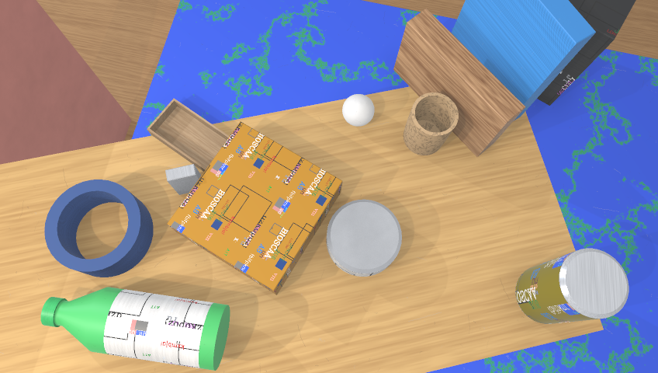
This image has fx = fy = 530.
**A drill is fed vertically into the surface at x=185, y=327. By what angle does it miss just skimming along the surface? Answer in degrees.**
83°

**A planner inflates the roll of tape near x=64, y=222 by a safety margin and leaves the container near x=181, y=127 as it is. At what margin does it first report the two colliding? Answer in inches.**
2.8 in

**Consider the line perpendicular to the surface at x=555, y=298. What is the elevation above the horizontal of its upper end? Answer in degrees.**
0°

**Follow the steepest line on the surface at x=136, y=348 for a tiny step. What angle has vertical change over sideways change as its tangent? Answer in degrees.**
44°

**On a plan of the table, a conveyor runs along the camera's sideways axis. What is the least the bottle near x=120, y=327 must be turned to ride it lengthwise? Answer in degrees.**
8°

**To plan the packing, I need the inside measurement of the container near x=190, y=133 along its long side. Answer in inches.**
3.5 in

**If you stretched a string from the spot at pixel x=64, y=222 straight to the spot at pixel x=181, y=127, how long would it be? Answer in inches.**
6.8 in

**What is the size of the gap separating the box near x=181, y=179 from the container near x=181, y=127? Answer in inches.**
0.3 in

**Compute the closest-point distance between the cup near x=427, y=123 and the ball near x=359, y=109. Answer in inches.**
1.6 in

